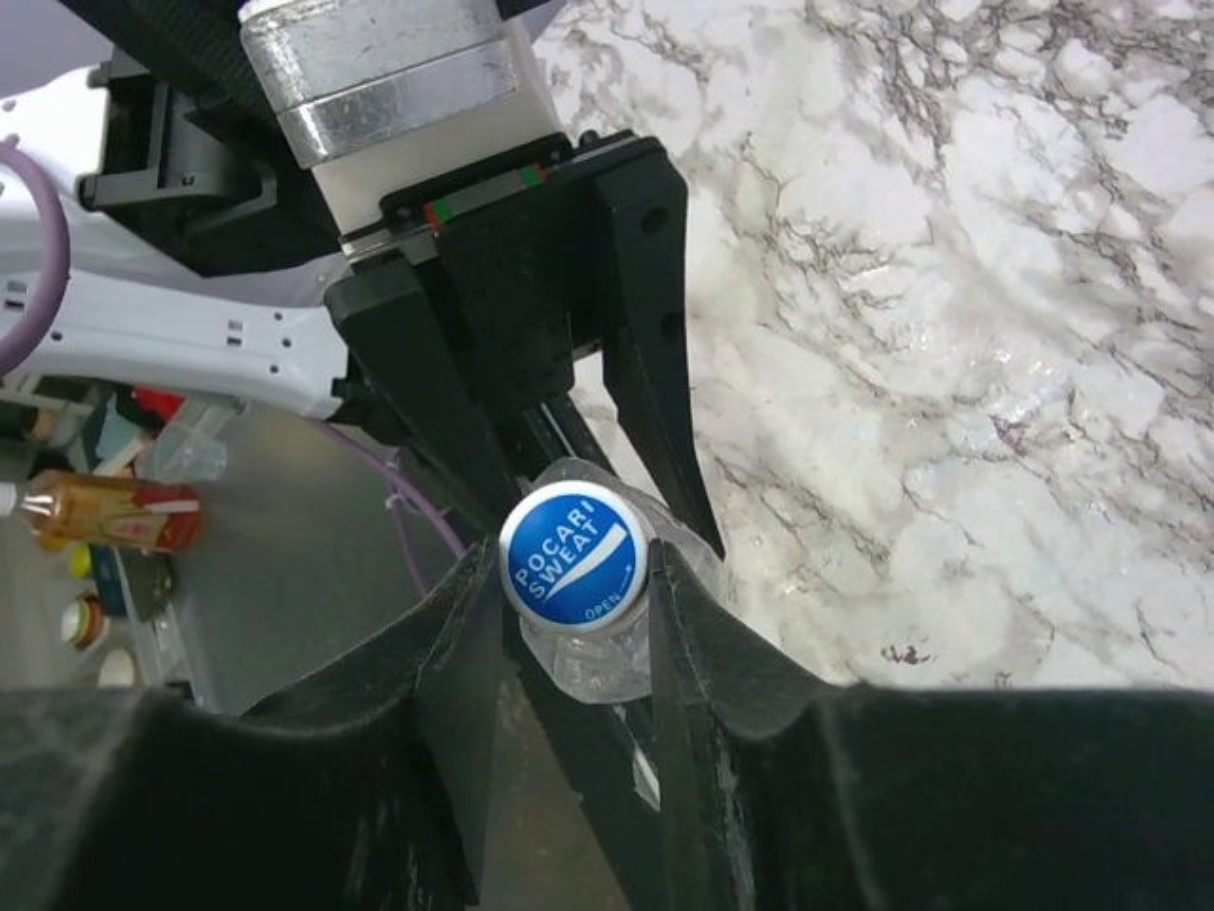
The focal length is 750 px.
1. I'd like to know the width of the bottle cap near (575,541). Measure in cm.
2.6 cm
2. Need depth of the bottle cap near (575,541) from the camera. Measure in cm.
13.5 cm
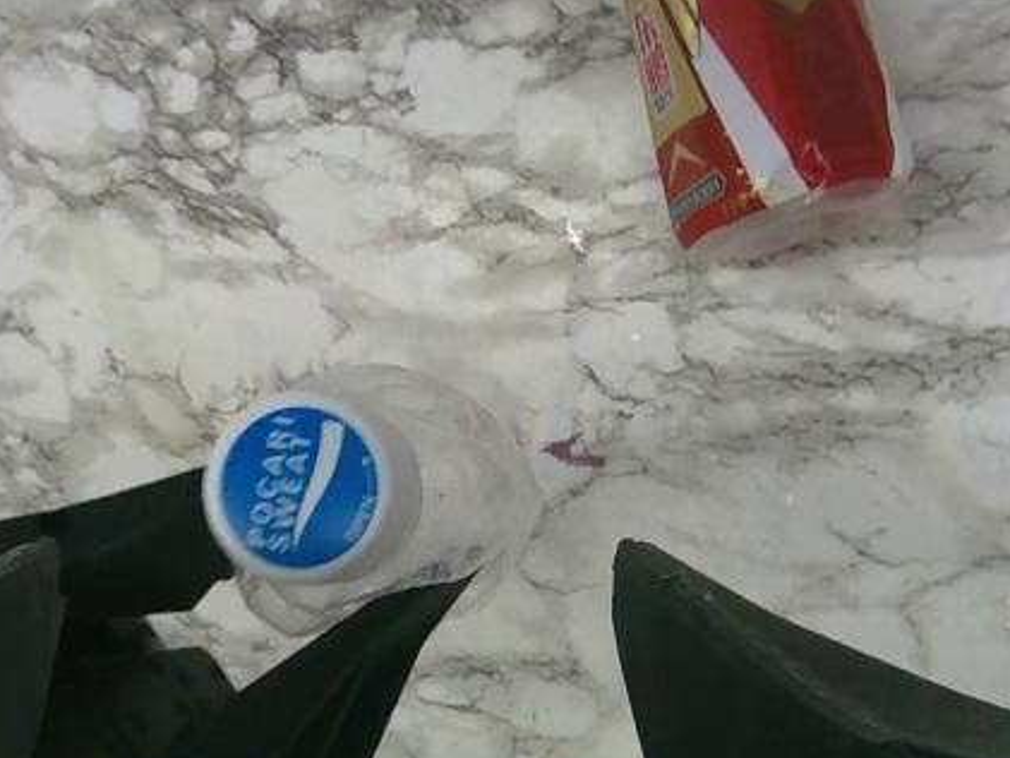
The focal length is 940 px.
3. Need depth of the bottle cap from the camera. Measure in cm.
13.8 cm
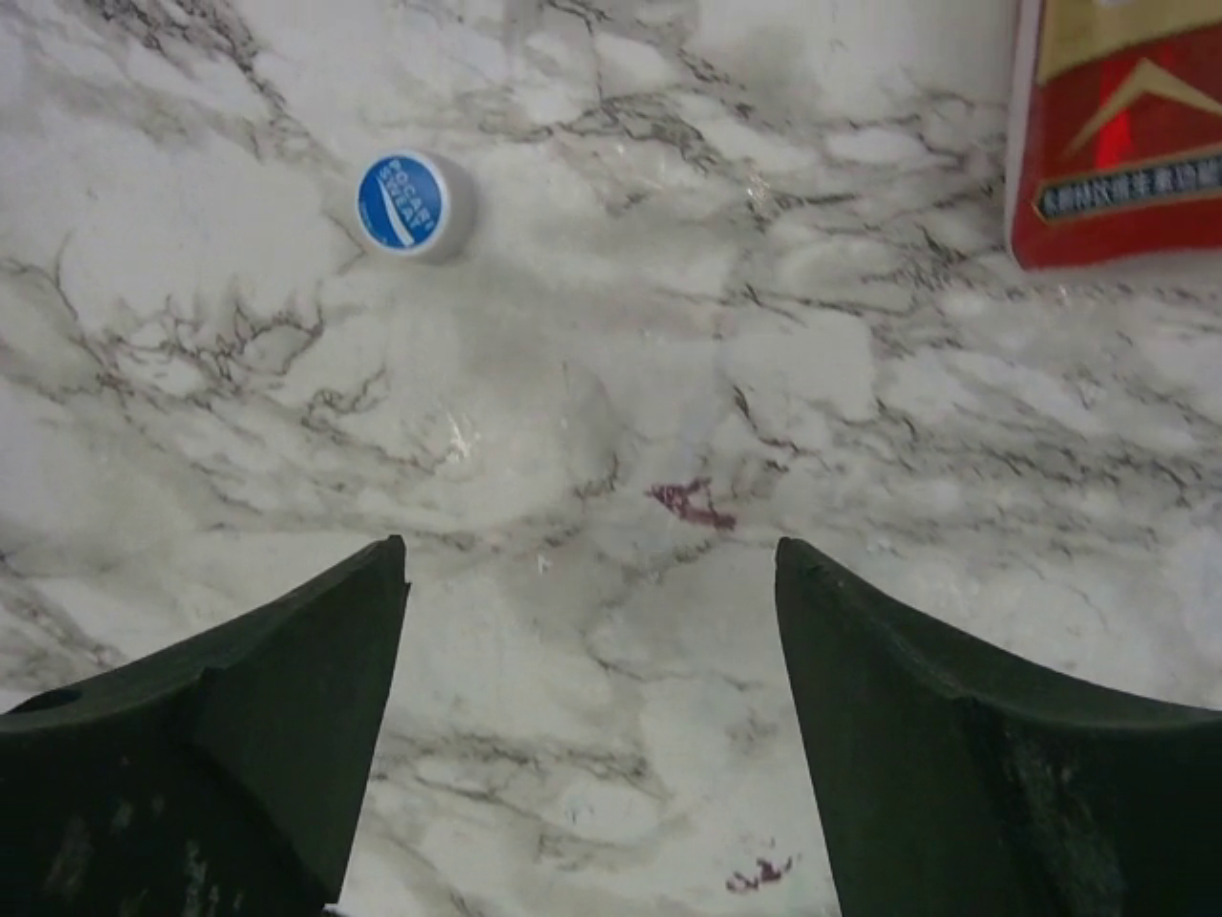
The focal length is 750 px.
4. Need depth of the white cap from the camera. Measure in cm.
20.3 cm
